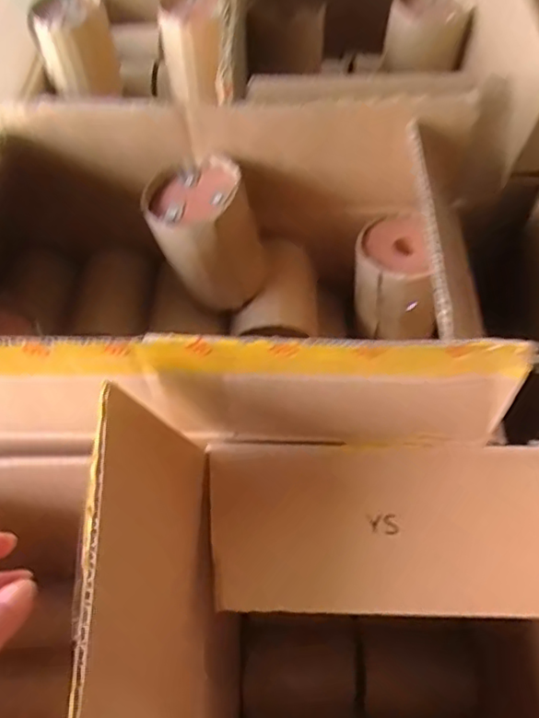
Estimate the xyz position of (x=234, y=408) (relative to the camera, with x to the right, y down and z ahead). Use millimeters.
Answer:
(-25, 35, 440)

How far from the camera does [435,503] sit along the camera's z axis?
418 mm

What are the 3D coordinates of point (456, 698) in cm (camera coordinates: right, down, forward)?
(17.6, 32.0, 57.6)

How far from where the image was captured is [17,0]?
675 millimetres

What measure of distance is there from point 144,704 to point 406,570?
0.18m

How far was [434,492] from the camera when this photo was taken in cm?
42.5

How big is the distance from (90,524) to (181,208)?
0.957 feet

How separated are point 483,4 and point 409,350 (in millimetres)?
480

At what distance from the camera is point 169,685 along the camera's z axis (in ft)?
1.20

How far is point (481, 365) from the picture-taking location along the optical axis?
36.6cm

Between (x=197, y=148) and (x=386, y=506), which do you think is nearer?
(x=386, y=506)

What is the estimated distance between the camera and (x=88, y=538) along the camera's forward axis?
12.16 inches

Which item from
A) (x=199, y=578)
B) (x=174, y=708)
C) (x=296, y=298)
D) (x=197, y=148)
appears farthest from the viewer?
(x=296, y=298)

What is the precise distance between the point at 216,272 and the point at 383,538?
261 mm

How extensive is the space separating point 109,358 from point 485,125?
14.99 inches

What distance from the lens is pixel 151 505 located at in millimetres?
386

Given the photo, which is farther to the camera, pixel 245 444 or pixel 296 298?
pixel 296 298

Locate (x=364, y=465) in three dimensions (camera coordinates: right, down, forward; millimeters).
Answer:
(69, 77, 443)

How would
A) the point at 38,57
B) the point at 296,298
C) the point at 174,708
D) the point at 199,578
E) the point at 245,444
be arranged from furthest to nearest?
the point at 38,57 → the point at 296,298 → the point at 245,444 → the point at 199,578 → the point at 174,708

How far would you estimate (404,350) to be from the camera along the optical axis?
14.18 inches

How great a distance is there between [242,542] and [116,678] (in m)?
0.11

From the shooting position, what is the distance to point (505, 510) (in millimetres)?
415

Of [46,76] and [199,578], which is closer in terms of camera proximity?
[199,578]
